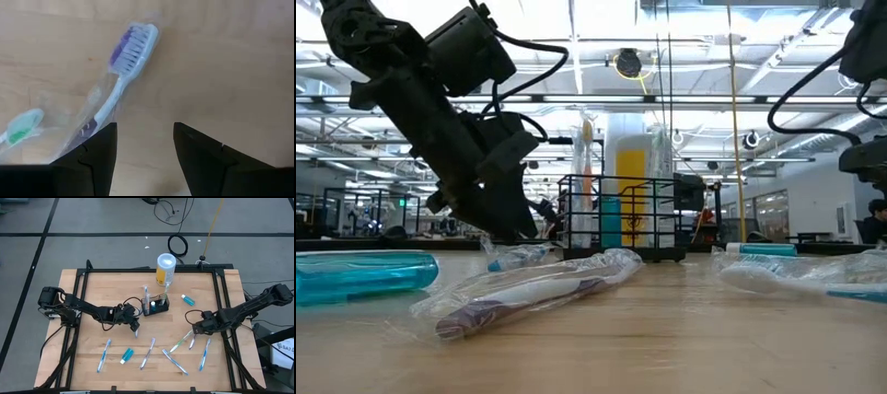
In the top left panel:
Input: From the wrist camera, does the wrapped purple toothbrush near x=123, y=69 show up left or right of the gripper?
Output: Should be left.
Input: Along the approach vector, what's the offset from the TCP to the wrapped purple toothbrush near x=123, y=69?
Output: Something like 1.1 centimetres.
